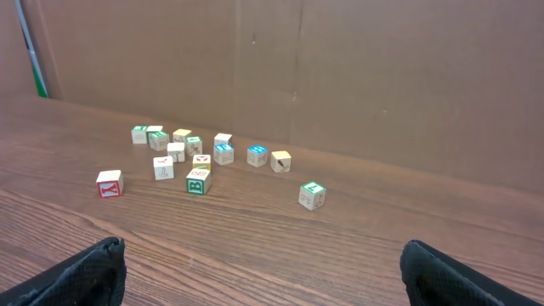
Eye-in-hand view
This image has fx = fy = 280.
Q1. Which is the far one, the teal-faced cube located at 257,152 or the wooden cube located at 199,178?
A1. the teal-faced cube

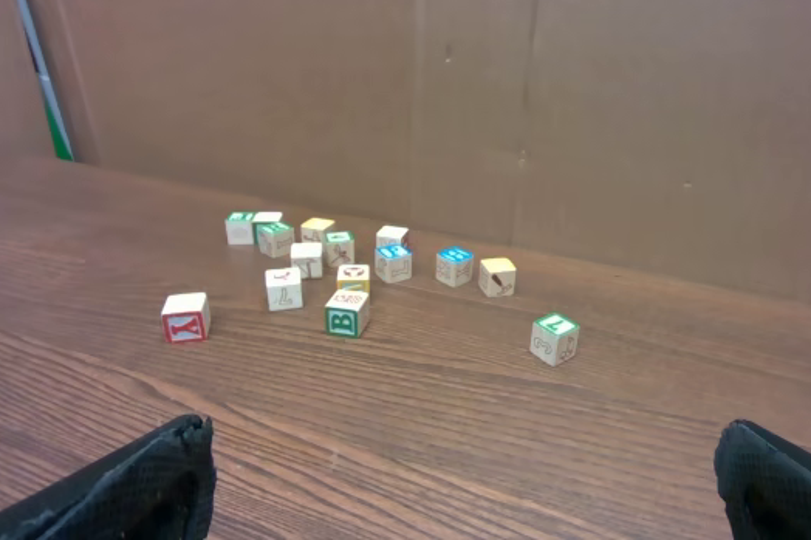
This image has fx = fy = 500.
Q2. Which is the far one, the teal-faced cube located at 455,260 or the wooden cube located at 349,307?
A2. the teal-faced cube

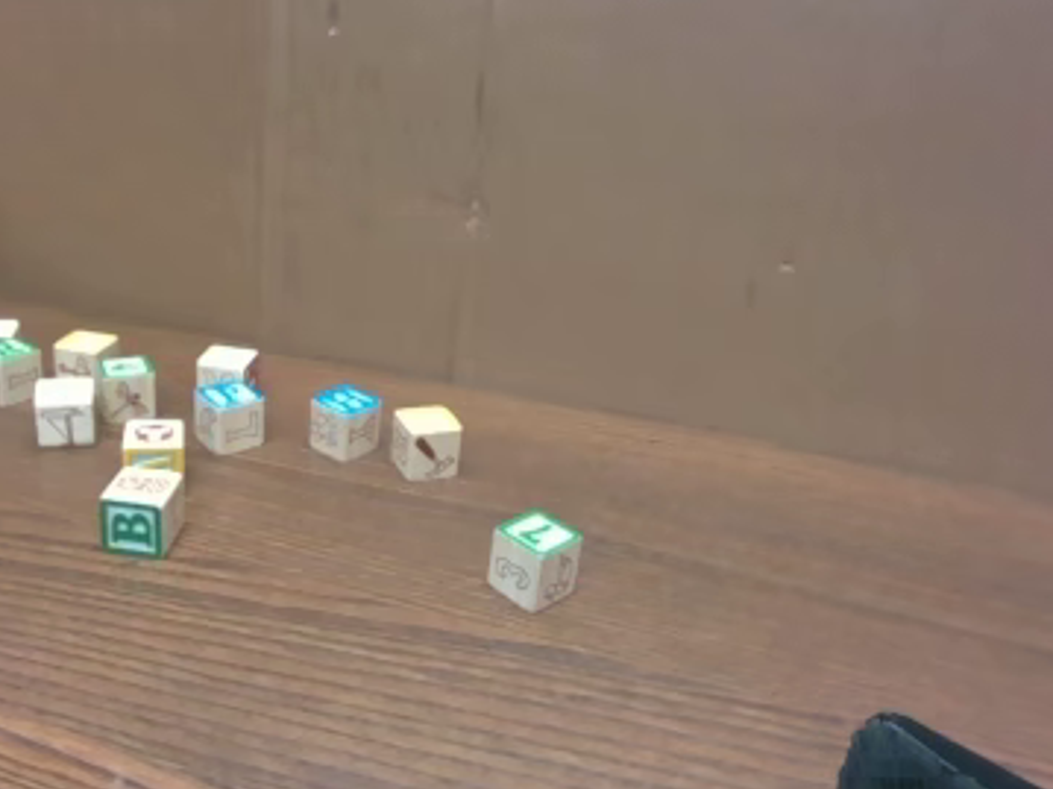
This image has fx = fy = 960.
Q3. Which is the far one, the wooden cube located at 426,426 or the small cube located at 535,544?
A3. the wooden cube

